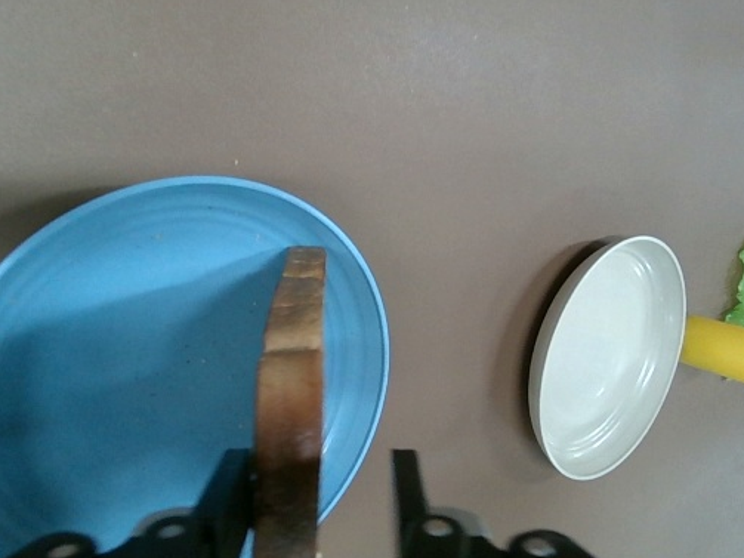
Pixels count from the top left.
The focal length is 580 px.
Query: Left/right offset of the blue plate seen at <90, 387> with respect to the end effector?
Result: left 100 mm
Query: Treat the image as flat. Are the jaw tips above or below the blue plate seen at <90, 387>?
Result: below
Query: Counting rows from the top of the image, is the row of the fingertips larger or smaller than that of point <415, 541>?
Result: smaller
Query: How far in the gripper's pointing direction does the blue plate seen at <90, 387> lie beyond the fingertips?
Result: 72 mm
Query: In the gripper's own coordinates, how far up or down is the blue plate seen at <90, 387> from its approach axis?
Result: up 5 mm
